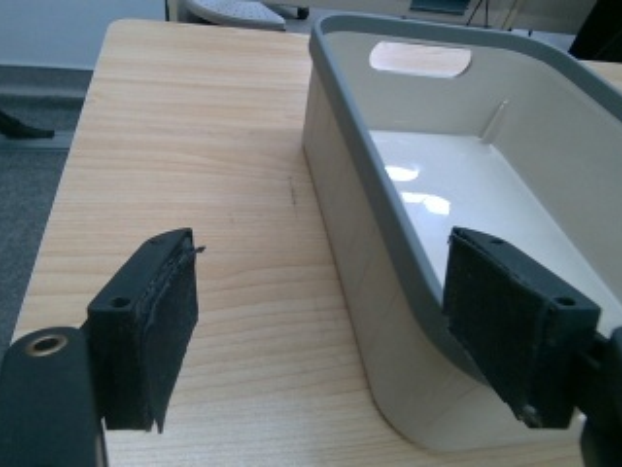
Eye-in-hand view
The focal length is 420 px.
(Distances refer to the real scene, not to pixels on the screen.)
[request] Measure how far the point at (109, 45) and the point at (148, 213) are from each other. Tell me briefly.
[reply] 0.233 meters
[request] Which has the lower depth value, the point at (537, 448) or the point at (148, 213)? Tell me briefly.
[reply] It's the point at (537, 448).
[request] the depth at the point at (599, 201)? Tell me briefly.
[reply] 0.287 meters.
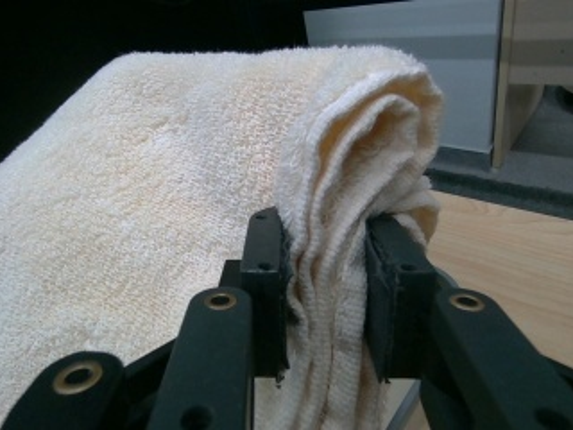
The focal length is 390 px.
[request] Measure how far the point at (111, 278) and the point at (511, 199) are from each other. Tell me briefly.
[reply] 1.493 meters
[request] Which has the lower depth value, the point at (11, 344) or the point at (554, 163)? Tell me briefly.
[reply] It's the point at (11, 344).
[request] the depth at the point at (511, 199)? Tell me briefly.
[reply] 1.344 meters.
